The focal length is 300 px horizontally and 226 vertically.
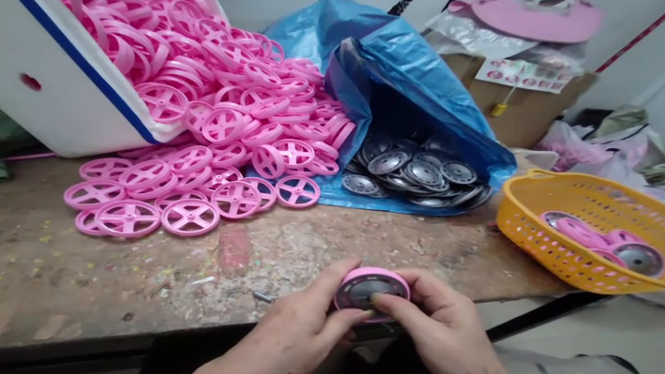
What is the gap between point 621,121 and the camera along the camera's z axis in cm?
159.3

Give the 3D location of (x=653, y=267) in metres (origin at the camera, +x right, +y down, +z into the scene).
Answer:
(0.397, 0.135, 0.389)

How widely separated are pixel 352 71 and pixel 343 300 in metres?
0.39

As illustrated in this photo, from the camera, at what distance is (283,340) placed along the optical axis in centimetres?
19.2

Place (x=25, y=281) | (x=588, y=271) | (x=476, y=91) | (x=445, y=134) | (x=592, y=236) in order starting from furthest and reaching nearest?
(x=476, y=91) → (x=445, y=134) → (x=592, y=236) → (x=588, y=271) → (x=25, y=281)

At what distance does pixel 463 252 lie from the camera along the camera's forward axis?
1.299 feet

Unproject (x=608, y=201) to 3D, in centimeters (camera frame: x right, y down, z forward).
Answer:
(41.7, 3.2, 48.5)

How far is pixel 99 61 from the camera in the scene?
1.041 ft

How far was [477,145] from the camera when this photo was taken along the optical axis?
0.48 metres

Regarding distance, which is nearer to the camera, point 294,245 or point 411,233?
point 294,245

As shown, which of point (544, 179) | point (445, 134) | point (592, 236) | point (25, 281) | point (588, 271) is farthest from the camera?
point (445, 134)

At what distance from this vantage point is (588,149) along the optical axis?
1191 mm

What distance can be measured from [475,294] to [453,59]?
103.0 cm

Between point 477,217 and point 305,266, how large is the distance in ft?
0.99

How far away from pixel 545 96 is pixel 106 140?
4.114 feet

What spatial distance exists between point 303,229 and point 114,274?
0.22 meters

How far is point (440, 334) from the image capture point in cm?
20.7

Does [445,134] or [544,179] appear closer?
[544,179]

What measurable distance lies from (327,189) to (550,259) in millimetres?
301

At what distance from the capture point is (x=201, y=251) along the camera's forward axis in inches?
12.65

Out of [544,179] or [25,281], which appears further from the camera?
[544,179]

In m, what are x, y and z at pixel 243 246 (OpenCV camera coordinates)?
(-0.107, 0.095, 0.341)

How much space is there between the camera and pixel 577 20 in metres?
1.00
